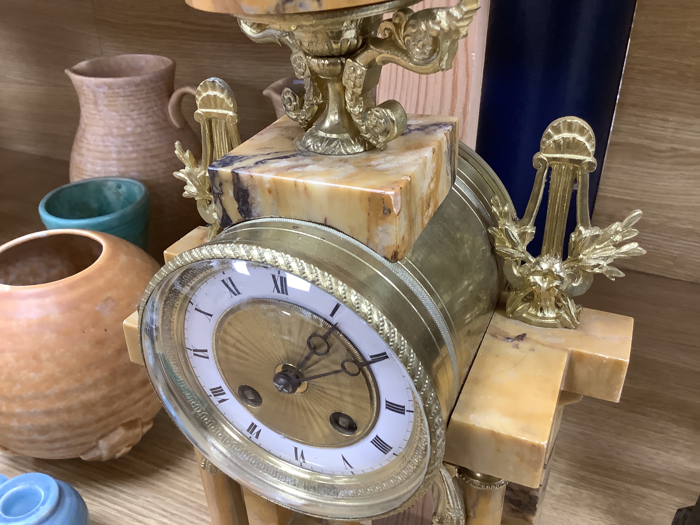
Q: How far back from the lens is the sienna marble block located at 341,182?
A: 28.3 cm
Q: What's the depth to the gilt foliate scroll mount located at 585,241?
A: 32.1 cm
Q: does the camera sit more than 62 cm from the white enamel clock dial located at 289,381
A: no
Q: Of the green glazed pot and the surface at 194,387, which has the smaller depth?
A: the surface at 194,387
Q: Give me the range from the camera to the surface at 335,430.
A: 30.8 cm
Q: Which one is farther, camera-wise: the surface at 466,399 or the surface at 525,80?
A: the surface at 525,80
